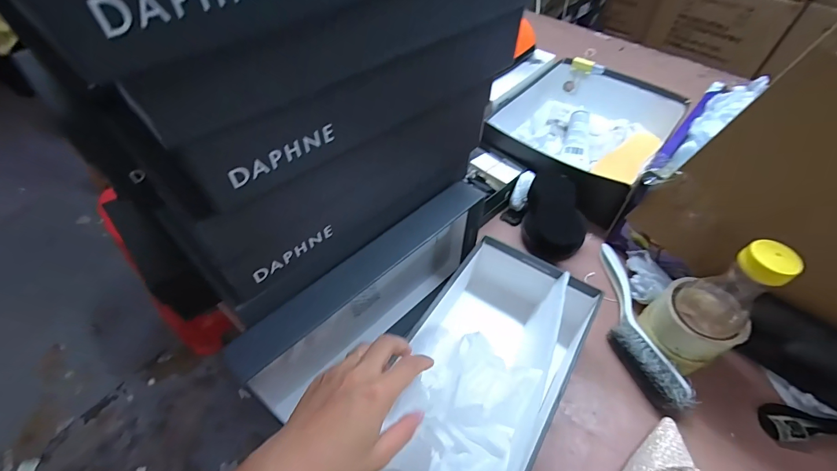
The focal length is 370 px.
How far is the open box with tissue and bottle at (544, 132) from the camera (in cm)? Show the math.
Opposite edges: (496, 103), (632, 188)
Real size parallel to the image plane ≈ 29.9 cm
Size in the image = √((632 - 496)² + (188 - 103)²) = 160 px
Depth = focal length × real size / size in the image = 370 × 29.9 / 160 = 69.1 cm
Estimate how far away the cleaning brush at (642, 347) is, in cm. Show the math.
Opposite edges: (601, 246), (692, 408)
Real size parallel to the image plane ≈ 24.0 cm
Size in the image = √((692 - 601)² + (408 - 246)²) = 186 px
Depth = focal length × real size / size in the image = 370 × 24.0 / 186 = 47.7 cm
